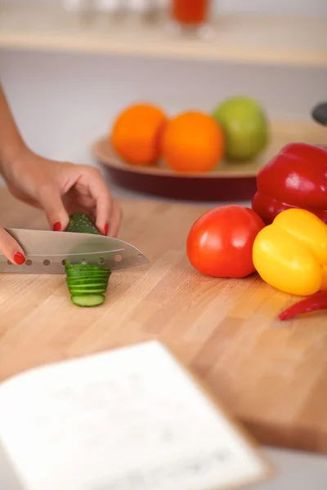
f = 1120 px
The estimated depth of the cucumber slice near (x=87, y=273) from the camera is 105 cm.
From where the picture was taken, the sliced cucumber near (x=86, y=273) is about 105 cm away.
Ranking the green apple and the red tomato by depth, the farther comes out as the green apple.
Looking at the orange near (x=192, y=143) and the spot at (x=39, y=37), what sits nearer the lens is the orange near (x=192, y=143).
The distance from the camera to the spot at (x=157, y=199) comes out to 135 cm.
